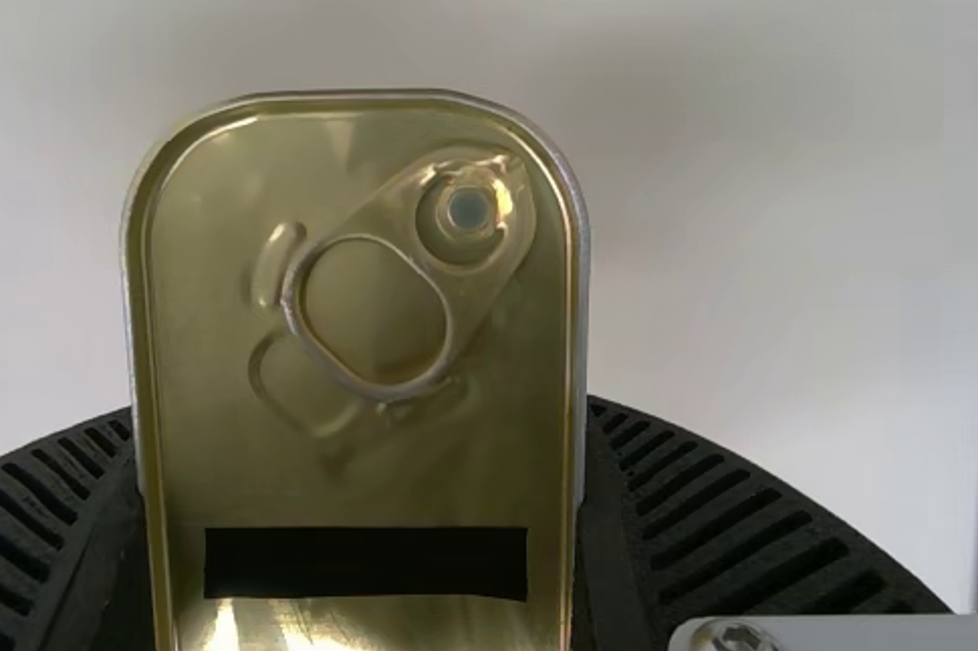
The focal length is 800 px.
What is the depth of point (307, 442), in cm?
9.3
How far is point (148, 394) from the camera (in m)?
0.093
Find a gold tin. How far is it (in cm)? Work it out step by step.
Position in the image: (357, 267)
Endpoints: (142, 476), (579, 468)
Span in pixels = √((579 − 142)² + (476 − 468)²) = 437 px
Physical span ≈ 5.1 cm
Distance = focal length × physical span ÷ span in pixels = 800 × 5.1 ÷ 437 = 9.3 cm
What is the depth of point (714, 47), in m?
0.188
